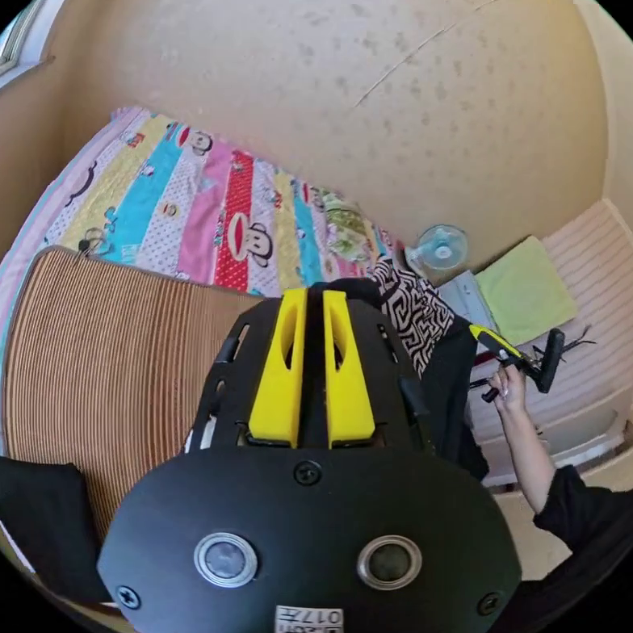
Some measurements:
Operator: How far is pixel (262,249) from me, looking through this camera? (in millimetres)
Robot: 816 millimetres
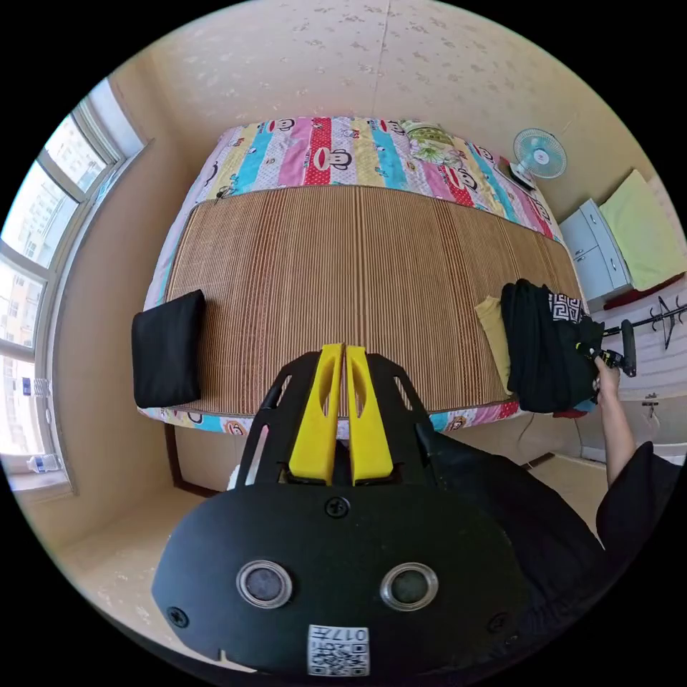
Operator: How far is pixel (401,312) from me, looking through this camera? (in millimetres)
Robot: 605 millimetres
